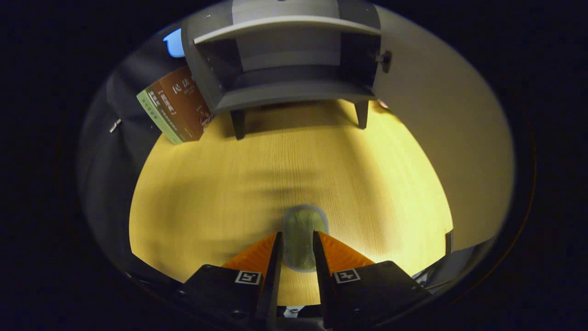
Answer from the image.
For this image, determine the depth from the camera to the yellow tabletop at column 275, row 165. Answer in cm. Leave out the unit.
32.0
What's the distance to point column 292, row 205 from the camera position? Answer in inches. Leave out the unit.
10.6
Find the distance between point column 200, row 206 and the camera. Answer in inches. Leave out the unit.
10.7
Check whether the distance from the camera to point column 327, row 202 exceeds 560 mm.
Nope.
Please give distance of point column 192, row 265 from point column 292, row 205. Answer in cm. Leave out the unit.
27.3
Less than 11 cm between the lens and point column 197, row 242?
Nope.
